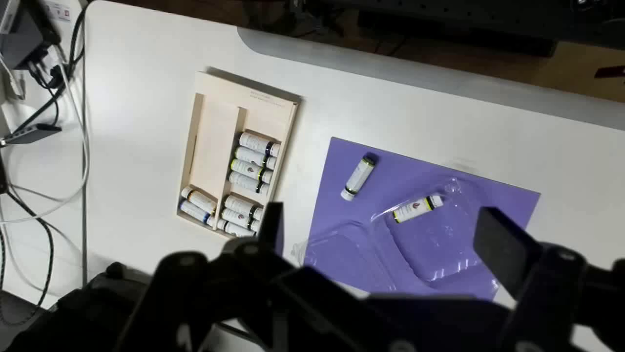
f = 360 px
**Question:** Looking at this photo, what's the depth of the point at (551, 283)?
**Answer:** about 9.4 cm

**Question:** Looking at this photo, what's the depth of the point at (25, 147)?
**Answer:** about 79.4 cm

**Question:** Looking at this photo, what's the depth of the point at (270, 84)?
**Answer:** about 60.6 cm

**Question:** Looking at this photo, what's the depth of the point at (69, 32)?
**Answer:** about 68.3 cm

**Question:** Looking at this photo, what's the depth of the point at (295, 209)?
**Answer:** about 66.0 cm

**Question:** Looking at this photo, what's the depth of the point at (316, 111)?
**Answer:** about 59.8 cm

